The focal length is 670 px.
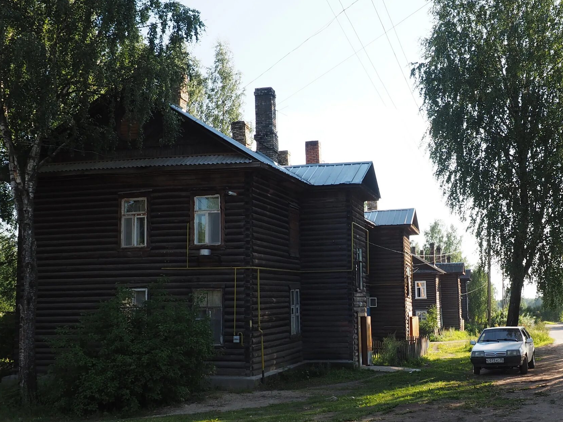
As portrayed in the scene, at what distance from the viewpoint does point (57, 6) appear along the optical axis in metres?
17.7

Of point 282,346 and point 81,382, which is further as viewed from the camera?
point 282,346

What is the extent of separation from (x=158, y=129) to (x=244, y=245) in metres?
4.52

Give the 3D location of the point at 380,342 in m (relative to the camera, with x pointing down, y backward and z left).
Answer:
(6.35, -31.80, -4.77)

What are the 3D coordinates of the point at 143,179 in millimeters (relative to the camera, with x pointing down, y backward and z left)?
(-936, -21052, 4106)

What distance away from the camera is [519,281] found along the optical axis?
23.2m

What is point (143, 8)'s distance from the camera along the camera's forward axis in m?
19.0

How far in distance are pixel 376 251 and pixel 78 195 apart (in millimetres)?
15737

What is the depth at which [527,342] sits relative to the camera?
21.4 meters

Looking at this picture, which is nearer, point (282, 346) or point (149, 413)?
point (149, 413)

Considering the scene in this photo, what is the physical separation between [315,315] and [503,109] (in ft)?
32.7

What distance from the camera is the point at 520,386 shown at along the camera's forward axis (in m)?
17.2

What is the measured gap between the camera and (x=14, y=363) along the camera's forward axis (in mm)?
21978

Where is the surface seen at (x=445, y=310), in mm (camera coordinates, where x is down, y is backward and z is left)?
(8659, -56416, -14163)

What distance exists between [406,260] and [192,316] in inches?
690

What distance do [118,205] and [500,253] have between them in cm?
1290

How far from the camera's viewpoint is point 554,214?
2213cm

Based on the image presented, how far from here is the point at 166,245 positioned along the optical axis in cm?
2084

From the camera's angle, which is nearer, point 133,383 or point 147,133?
point 133,383

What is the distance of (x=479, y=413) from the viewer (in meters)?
12.7

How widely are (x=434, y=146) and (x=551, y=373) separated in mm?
8810

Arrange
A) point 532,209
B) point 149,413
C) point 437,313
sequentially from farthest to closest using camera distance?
point 437,313
point 532,209
point 149,413

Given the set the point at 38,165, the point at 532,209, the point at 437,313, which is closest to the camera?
the point at 38,165
